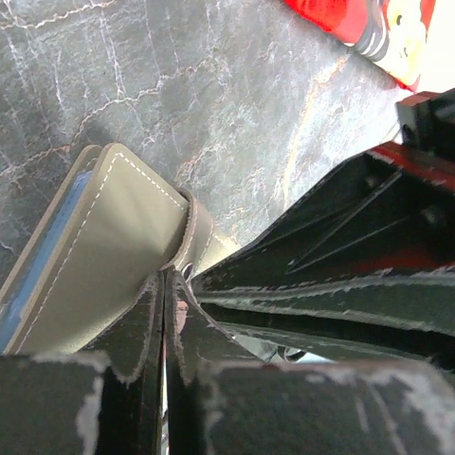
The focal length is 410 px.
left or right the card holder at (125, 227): left
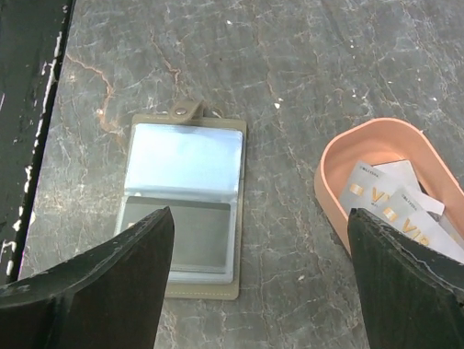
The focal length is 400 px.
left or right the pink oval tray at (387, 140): right
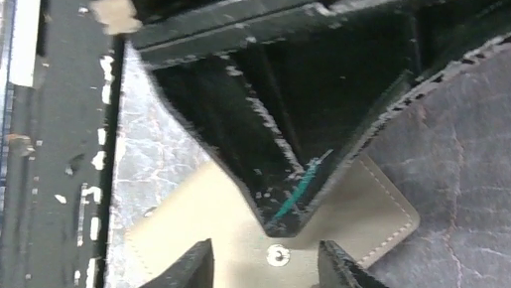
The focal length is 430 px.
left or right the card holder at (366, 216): right
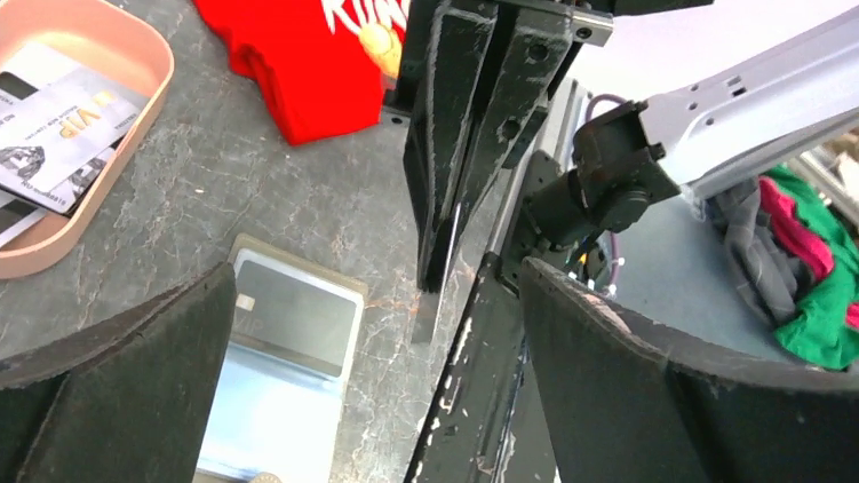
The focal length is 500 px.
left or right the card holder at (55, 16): left
